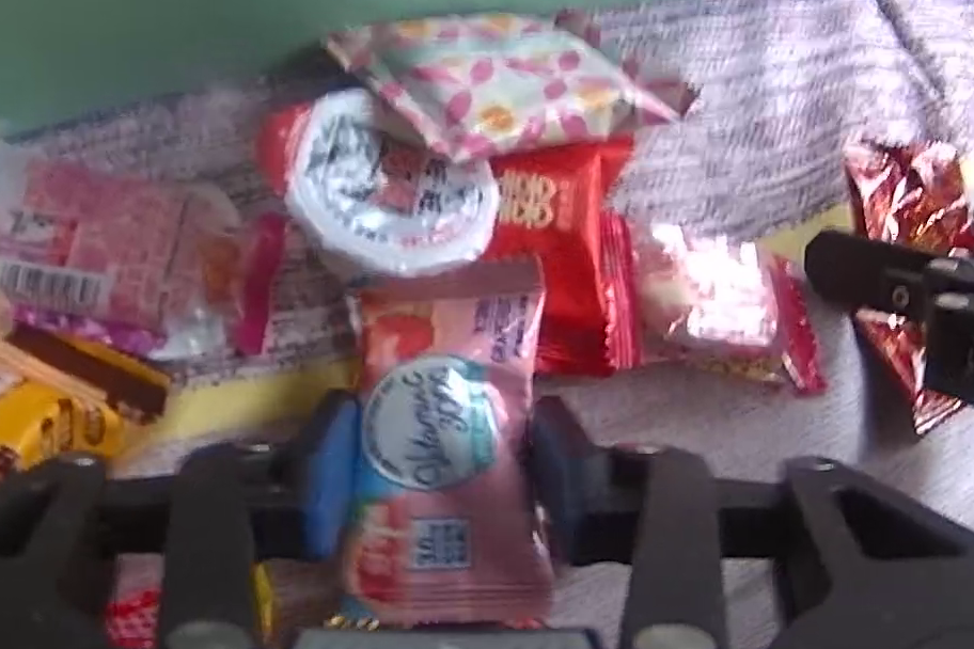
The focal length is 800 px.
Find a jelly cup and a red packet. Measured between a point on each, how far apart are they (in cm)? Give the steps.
Jelly cup: at (389, 199), depth ~ 17.1 cm
Red packet: at (554, 199), depth ~ 18.8 cm
Offset across the image ~ 3.8 cm
Depth offset = 18.8 - 17.1 = 1.7 cm
Total distance = sqrt(offset across the image**2 + depth offset**2) = sqrt(3.8**2 + 1.7**2) = 4.2 cm
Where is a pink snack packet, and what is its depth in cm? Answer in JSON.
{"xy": [448, 380], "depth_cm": 13.8}
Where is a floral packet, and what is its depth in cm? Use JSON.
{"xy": [506, 81], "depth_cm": 19.6}
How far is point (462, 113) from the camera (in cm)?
18.4
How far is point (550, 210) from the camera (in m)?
0.187
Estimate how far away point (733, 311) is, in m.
0.188
